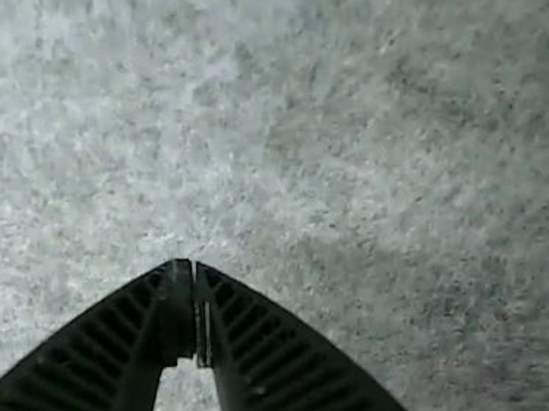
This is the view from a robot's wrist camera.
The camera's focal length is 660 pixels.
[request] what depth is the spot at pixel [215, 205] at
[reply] 151 mm
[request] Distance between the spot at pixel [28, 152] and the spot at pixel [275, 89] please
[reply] 55 mm
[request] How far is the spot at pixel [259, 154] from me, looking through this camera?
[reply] 144 mm
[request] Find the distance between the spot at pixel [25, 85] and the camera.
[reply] 133 mm
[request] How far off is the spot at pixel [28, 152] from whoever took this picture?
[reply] 141 mm
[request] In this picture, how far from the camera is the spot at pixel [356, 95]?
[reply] 139 mm
